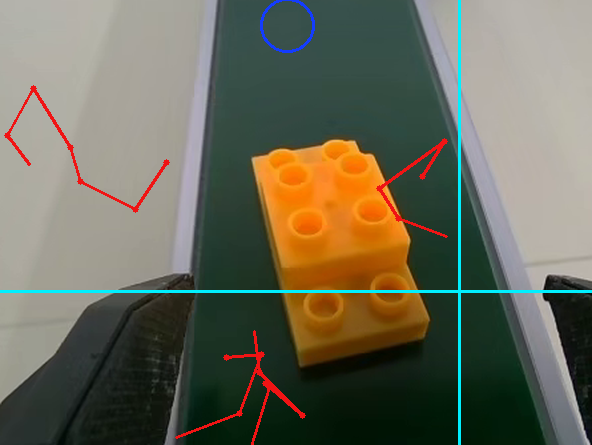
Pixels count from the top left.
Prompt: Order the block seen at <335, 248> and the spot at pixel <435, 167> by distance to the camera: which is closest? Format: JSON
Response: {"answer": "block seen at <335, 248>"}

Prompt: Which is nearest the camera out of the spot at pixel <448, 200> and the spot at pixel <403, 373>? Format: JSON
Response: {"answer": "spot at pixel <403, 373>"}

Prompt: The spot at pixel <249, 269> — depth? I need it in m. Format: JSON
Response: {"answer_m": 0.133}

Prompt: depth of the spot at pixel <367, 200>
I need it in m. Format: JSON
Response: {"answer_m": 0.116}

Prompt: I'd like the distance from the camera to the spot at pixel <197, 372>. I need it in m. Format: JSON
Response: {"answer_m": 0.116}

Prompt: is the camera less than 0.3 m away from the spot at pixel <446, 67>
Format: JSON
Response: {"answer": true}

